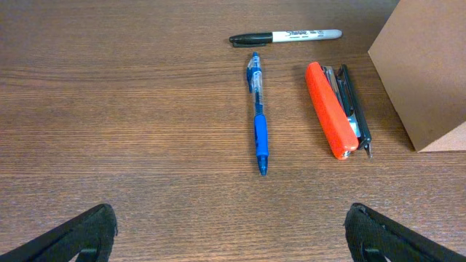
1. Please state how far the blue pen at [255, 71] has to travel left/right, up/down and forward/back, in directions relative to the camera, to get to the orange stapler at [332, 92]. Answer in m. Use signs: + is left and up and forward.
(-0.071, -0.026, -0.028)
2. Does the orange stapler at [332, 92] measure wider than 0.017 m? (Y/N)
Y
